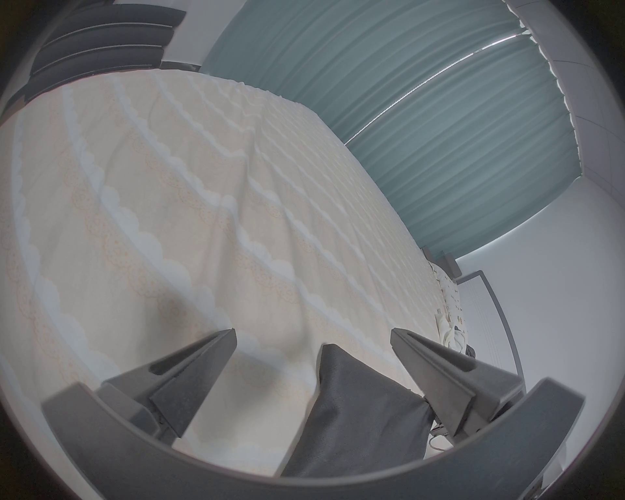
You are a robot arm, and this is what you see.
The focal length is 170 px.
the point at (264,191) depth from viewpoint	20.0 cm
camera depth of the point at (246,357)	10.4 cm
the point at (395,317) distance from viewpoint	31.4 cm
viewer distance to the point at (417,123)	96.5 cm
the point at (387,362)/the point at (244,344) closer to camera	The point at (244,344)
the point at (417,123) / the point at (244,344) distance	160.4 cm
